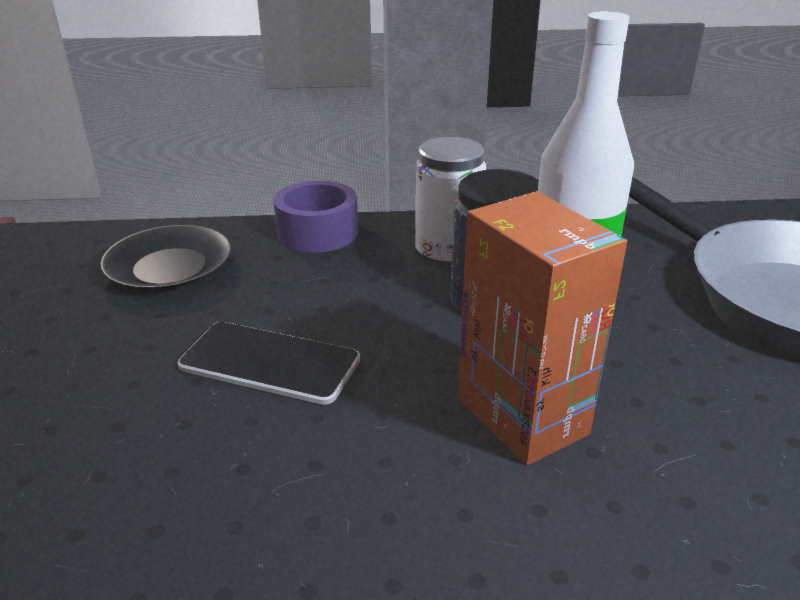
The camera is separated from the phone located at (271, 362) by 661 mm.
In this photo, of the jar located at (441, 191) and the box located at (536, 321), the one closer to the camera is the box.
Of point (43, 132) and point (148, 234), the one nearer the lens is point (148, 234).
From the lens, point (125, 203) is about 2700 mm away.
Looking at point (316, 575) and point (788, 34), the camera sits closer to point (316, 575).
